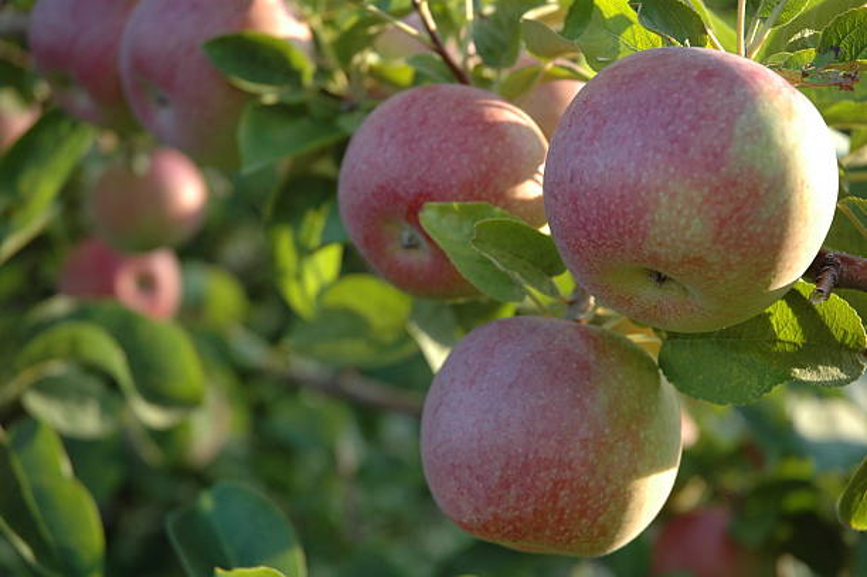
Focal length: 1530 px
width of the ripe apple @ (689, 187) (metres) ... 0.072
the ripe apple @ (689, 187) observed depth (metres) ... 0.372
